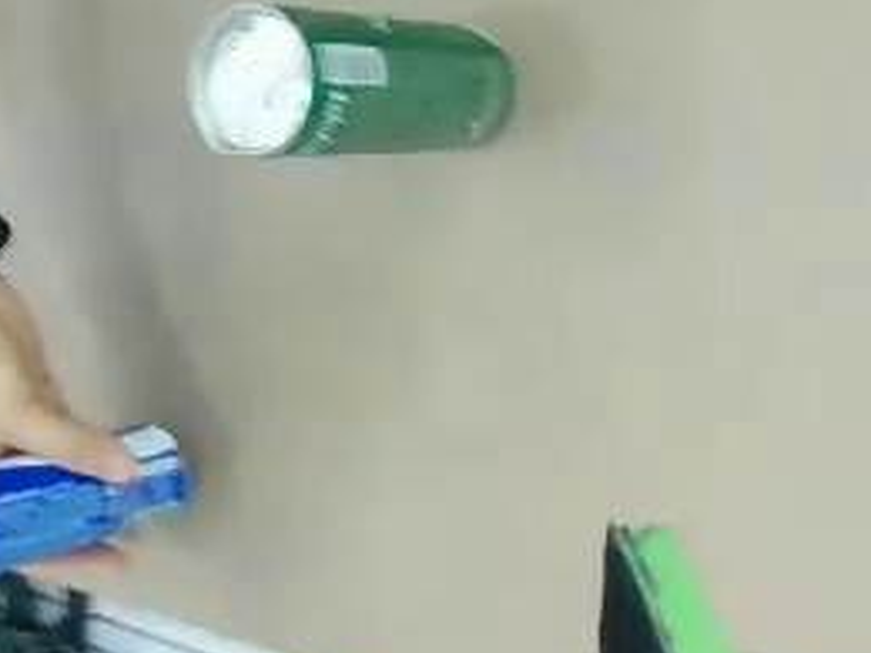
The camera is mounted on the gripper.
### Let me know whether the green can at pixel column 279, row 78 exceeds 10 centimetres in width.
nope

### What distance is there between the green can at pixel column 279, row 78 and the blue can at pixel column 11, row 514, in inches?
about 11.1 inches

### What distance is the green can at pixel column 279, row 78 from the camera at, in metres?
about 0.396 metres

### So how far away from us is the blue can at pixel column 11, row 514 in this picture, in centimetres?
about 55.6 centimetres

